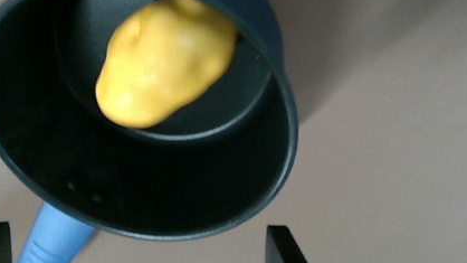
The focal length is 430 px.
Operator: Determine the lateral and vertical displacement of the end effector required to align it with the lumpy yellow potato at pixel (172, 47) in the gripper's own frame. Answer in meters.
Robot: right by 0.012 meters / up by 0.067 meters
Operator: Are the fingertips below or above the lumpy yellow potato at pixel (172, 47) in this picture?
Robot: below
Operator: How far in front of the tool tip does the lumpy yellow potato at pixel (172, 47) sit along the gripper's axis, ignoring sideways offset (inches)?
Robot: 2.7 inches
